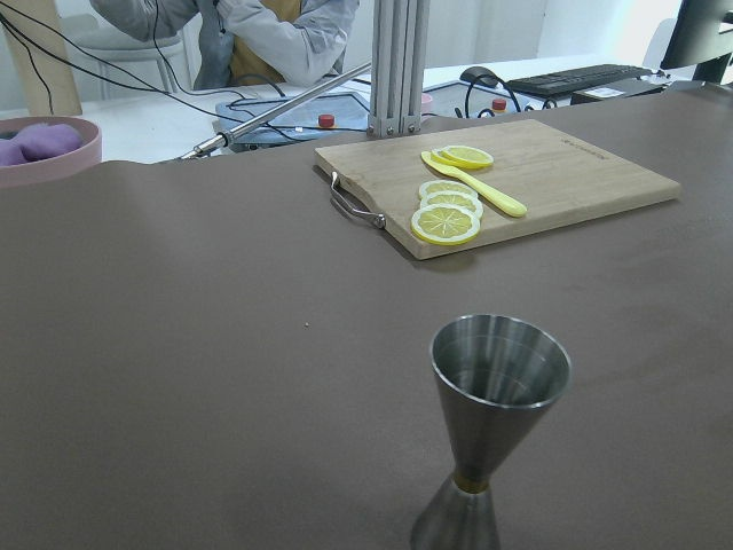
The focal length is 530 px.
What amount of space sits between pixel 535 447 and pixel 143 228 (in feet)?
1.237

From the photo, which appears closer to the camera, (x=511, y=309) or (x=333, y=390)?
(x=333, y=390)

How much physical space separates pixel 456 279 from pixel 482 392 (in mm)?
236

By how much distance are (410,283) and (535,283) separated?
0.101 meters

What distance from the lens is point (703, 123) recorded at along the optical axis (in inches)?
31.77

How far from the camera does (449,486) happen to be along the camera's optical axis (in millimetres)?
223

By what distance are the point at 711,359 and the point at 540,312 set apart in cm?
11.5

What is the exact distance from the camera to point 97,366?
0.336m

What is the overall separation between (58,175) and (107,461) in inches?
19.13

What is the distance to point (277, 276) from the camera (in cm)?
42.5

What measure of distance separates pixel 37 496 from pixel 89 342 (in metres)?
0.117

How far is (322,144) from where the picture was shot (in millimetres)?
667

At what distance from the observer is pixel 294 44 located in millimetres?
1224

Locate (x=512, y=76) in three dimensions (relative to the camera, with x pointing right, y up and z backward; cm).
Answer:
(39.4, 54.6, -144.3)

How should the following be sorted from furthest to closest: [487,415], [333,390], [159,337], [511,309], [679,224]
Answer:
[679,224]
[511,309]
[159,337]
[333,390]
[487,415]

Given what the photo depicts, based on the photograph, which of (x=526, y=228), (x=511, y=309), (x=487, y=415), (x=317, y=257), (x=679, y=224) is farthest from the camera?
(x=679, y=224)

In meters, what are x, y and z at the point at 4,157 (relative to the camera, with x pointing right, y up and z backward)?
(-0.430, 0.143, -0.628)

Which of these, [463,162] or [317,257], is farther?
[463,162]

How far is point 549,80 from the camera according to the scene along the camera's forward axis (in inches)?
52.47

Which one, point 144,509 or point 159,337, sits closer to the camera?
point 144,509

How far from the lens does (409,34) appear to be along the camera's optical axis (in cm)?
63.3

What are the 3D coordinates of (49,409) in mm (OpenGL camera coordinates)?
(-183, -76, -306)

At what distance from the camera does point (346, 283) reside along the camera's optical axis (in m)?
0.420
